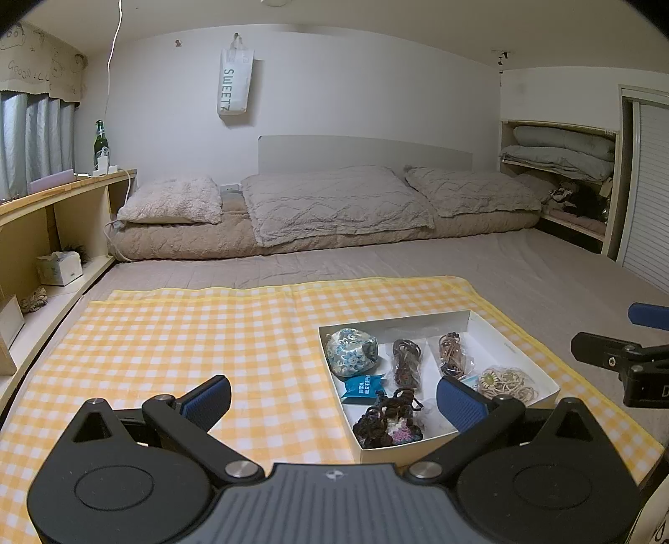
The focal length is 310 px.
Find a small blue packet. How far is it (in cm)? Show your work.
Location: (360, 387)
Edges: (344, 391), (384, 389)
Span in pixels = sqrt((384 - 344)^2 + (391 - 389)^2) = 40 px
Real span: about 5.8 cm
Distance from the camera = focal length * real span / span in pixels = 310 * 5.8 / 40 = 45.0 cm
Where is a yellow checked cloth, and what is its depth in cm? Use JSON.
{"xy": [187, 334], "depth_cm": 57.6}
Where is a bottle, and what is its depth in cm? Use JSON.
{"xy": [100, 142], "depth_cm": 90.9}
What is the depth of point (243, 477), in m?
0.06
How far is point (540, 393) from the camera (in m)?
0.40
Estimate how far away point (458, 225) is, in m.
1.24
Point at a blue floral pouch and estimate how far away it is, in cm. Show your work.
Location: (351, 352)
Edges: (326, 359), (377, 343)
Span in pixels = sqrt((377 - 326)^2 + (359 - 343)^2) = 53 px
Real span: about 8.5 cm
Distance from the camera = focal length * real span / span in pixels = 310 * 8.5 / 53 = 49.7 cm
